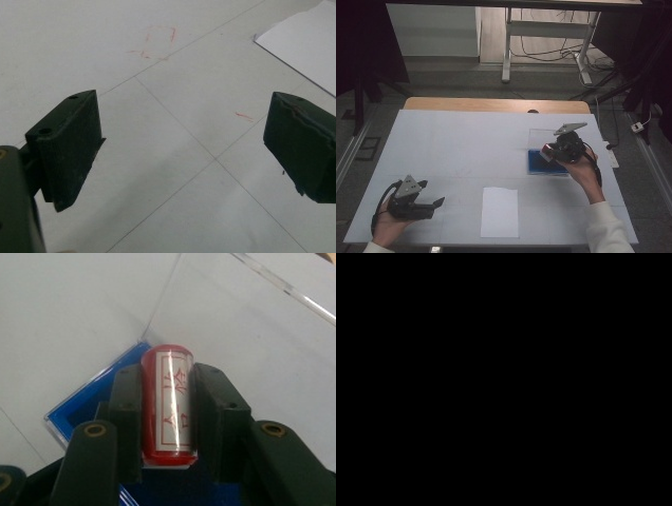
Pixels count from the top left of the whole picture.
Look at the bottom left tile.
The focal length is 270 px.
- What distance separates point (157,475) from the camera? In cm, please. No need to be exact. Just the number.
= 16
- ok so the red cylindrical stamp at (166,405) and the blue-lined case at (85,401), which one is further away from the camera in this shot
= blue-lined case
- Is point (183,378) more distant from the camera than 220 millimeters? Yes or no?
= no
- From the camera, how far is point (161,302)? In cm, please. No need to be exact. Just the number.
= 23
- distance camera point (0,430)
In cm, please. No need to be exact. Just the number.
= 17
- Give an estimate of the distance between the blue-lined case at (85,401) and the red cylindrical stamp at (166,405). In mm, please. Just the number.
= 95
